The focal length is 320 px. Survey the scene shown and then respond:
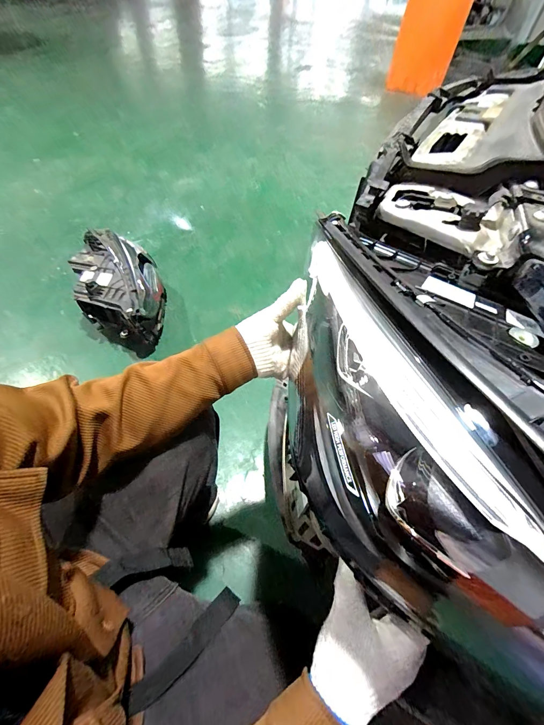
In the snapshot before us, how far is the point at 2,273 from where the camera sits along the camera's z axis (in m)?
1.413

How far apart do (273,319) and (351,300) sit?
110 mm

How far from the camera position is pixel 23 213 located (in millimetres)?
1639

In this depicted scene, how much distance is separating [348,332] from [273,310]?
110 mm

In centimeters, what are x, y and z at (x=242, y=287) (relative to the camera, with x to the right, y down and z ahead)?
(-13.2, -33.7, 144.5)

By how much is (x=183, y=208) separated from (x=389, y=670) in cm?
191.2

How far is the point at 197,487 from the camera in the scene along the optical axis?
1.653 ft

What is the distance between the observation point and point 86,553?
41.4 centimetres

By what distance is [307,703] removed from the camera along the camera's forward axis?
29.9 centimetres

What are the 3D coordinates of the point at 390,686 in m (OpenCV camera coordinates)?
(0.107, 0.291, 0.288)

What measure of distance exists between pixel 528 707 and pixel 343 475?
0.189 m

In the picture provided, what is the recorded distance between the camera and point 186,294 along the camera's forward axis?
4.569ft

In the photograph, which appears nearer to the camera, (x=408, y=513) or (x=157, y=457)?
(x=408, y=513)

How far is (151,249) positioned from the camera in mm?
1576

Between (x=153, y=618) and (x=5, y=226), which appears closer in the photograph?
(x=153, y=618)

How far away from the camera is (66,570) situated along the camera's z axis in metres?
0.382

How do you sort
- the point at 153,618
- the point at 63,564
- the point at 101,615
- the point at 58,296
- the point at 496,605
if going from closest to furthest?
1. the point at 496,605
2. the point at 101,615
3. the point at 63,564
4. the point at 153,618
5. the point at 58,296

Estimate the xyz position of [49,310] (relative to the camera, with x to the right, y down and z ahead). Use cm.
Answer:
(-85.7, -20.2, 123.7)

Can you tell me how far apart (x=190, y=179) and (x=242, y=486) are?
184.6 centimetres

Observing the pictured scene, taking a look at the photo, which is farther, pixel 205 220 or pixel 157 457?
pixel 205 220

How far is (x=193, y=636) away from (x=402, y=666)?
0.910 feet

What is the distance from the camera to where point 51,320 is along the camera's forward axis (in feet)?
4.022

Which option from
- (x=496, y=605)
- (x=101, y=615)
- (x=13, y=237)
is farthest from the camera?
(x=13, y=237)
